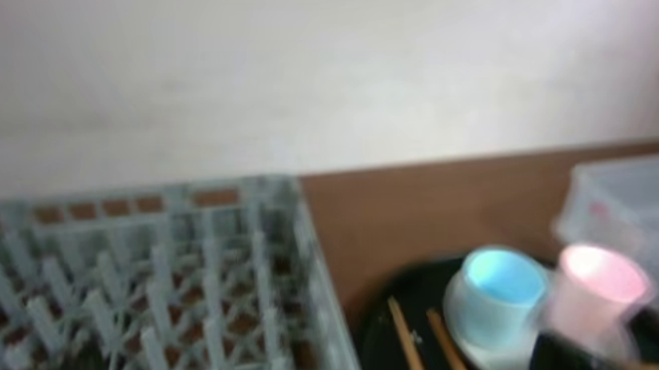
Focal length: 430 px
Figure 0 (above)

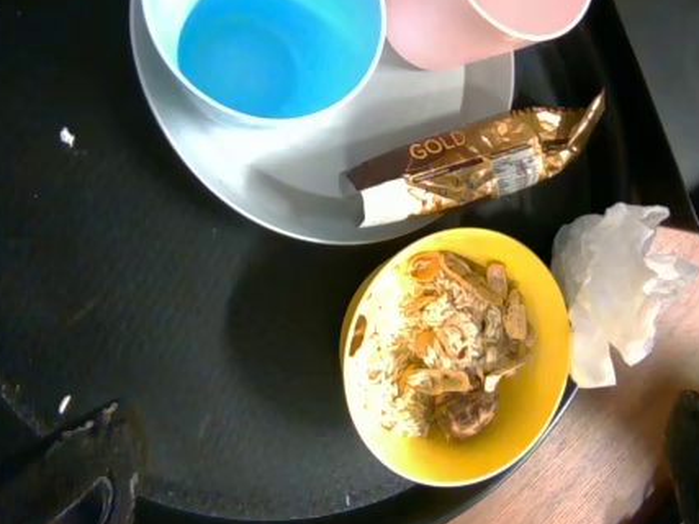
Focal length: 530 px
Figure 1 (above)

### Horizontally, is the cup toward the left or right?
Right.

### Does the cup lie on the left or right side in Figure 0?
Right.

